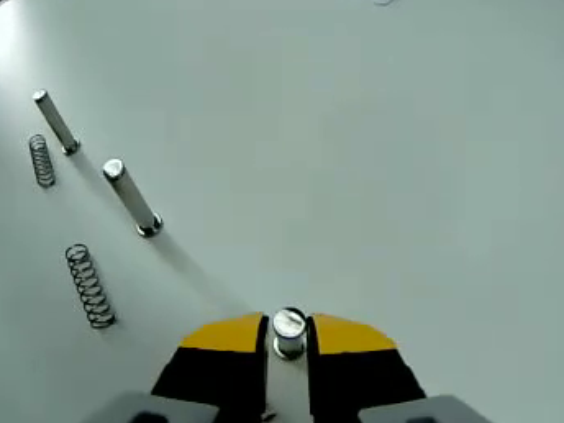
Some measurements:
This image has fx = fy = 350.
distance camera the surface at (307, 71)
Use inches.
10.8 in from the camera.
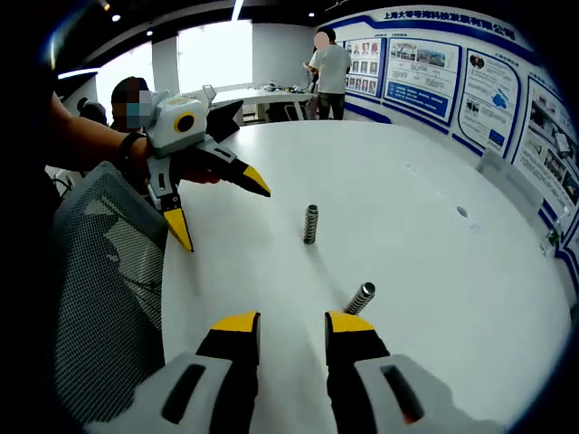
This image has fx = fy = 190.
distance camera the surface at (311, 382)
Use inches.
5.2 in from the camera.
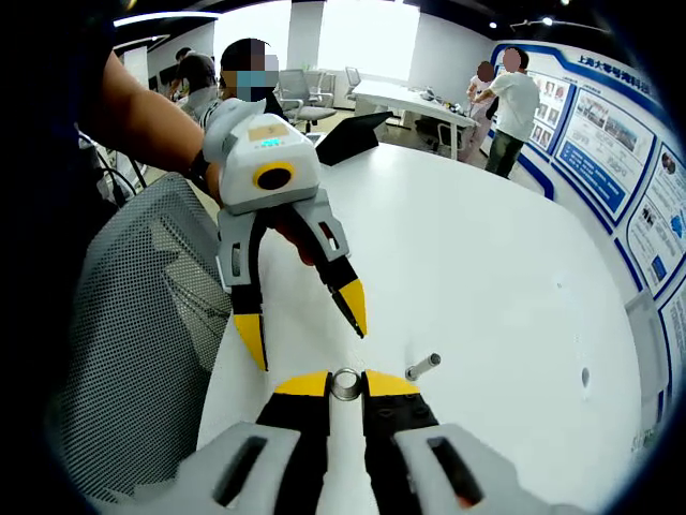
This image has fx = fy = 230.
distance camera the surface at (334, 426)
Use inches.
7.0 in from the camera.
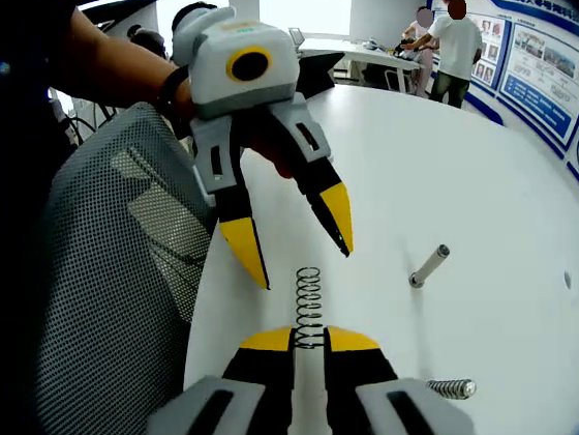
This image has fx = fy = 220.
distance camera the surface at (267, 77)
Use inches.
4.8 in from the camera.
